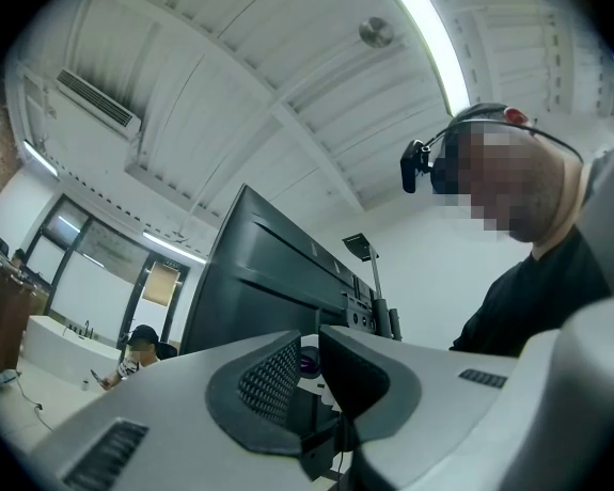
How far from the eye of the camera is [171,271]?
2751 millimetres

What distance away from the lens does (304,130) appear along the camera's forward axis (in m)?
1.13

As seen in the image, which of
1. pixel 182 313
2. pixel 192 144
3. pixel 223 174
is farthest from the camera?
pixel 182 313

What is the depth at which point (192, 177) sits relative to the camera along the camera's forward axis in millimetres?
1595

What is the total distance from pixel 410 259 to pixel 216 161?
82.98 inches

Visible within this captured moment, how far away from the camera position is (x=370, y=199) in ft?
5.96

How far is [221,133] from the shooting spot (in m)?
1.24

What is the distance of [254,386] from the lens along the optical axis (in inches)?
2.31

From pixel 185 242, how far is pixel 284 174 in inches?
92.74

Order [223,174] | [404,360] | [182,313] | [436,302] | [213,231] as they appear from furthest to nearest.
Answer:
[182,313] → [213,231] → [223,174] → [436,302] → [404,360]

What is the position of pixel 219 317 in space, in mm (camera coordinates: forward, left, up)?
(213, 133, -108)

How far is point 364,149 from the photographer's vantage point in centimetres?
136.6

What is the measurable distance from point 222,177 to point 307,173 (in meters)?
0.95

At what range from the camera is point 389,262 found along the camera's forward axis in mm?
1351

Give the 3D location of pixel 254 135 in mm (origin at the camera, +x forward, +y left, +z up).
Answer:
(1279, 477, 1013)

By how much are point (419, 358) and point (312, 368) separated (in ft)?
0.77

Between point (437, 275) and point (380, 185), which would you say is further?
point (380, 185)

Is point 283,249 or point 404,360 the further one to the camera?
point 283,249

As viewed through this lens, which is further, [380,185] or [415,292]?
[380,185]

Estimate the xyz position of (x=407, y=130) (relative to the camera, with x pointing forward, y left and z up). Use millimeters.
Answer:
(1146, -902, 1054)

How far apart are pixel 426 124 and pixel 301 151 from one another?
119.7cm

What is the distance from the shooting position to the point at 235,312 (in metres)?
0.23

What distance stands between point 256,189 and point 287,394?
1.96 m
